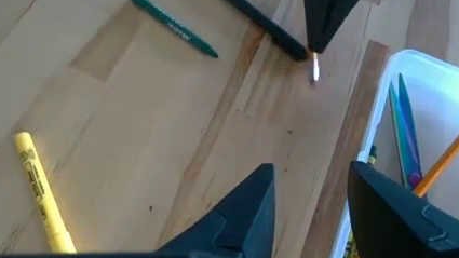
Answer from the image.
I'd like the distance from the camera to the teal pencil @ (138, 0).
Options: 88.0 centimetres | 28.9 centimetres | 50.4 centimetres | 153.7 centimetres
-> 28.9 centimetres
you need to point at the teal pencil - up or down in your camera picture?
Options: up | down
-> up
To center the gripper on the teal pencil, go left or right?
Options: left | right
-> left
